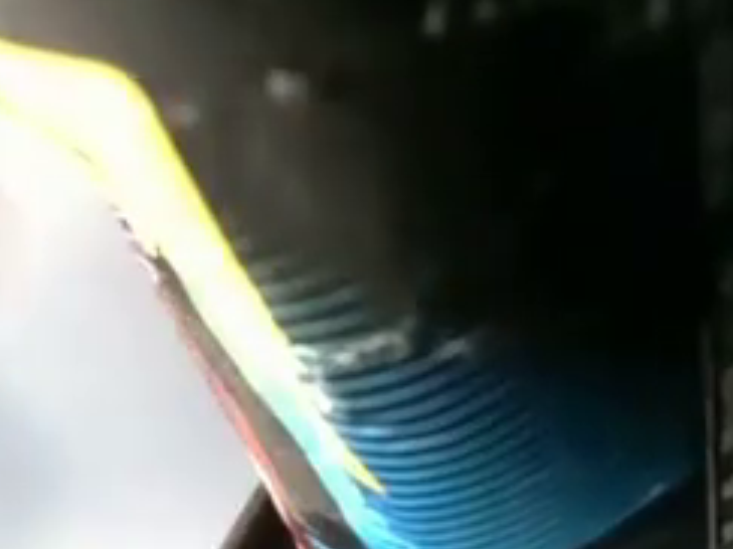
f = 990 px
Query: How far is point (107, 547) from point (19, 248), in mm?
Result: ~125mm.
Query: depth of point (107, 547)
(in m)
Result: ~0.242m.
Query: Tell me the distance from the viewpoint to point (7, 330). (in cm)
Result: ~31.0cm.
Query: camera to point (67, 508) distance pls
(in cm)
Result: ~25.5cm.
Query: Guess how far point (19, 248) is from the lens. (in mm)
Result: ~335mm.
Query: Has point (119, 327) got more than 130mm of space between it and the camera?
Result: Yes.
